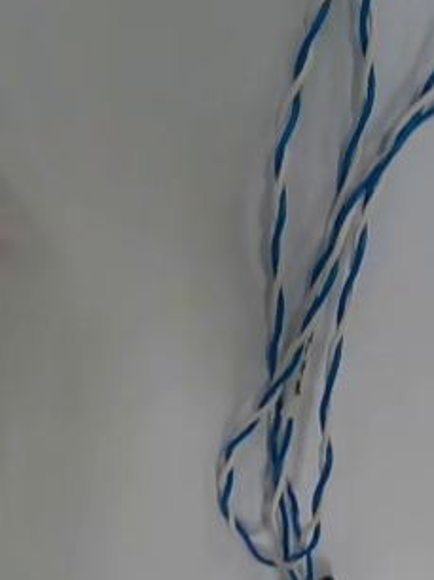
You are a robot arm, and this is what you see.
Along the viewing direction, how far away is the spot at (x=141, y=230)? Give it in m.
0.122
The spot at (x=370, y=527) or the spot at (x=234, y=57): which one is farther away from the camera?
spot at (x=370, y=527)
Tell me the distance from the viewpoint to the spot at (x=40, y=397). Give it in m.
0.128
Give the depth of the spot at (x=63, y=558) relative to the camera. Give it in m.
0.137
What's the depth of the spot at (x=72, y=431) in this frame? Give it in m.
0.130
What's the depth to the spot at (x=397, y=150)? Give it in m.
0.122
Using depth, how far is the spot at (x=63, y=558) from the spot at (x=40, y=397)? Give it in m.
0.033
